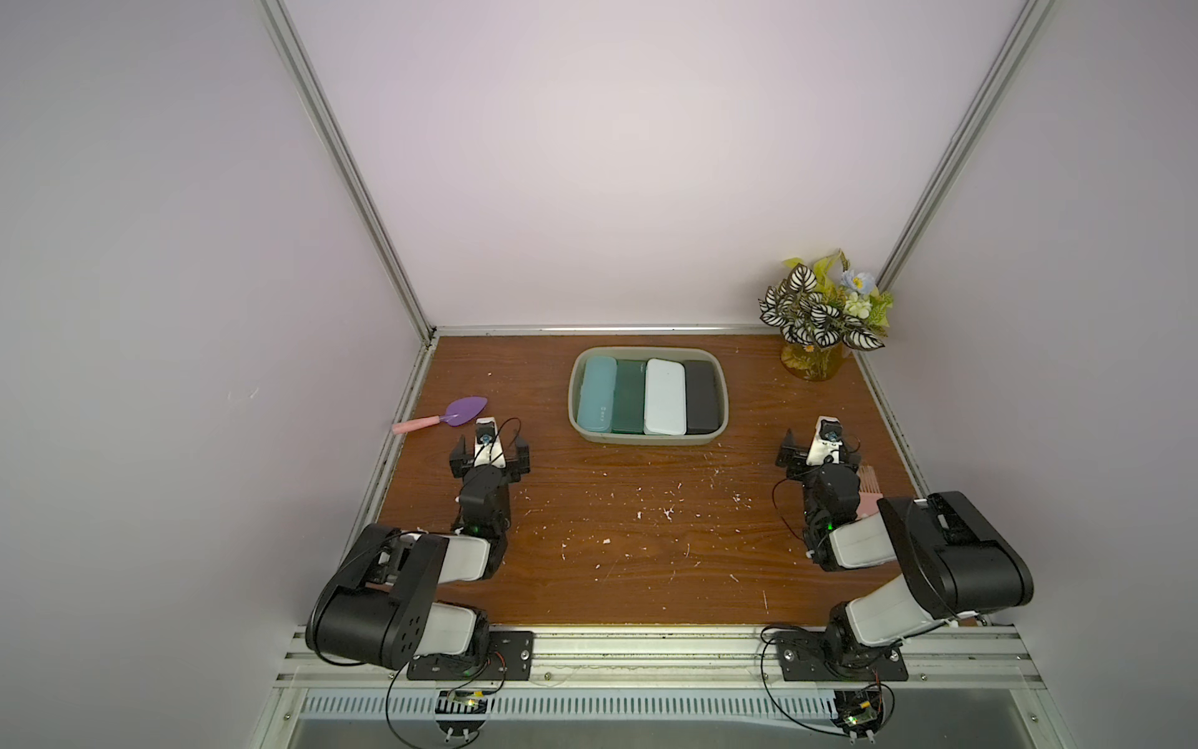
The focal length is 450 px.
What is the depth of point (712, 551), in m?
0.86
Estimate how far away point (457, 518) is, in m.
0.71
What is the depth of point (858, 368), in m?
1.17
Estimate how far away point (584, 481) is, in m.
0.96
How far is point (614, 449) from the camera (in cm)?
100.3
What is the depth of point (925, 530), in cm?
49.4
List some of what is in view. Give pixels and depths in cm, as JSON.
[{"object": "artificial plant in amber vase", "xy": [821, 309], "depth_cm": 88.8}, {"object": "purple and pink toy shovel", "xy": [463, 409], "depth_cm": 107.8}]
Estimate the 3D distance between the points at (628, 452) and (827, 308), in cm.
50.3
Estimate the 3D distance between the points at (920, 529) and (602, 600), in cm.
53.7
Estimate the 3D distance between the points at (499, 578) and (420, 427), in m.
0.40
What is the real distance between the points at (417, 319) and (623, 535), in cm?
77.7
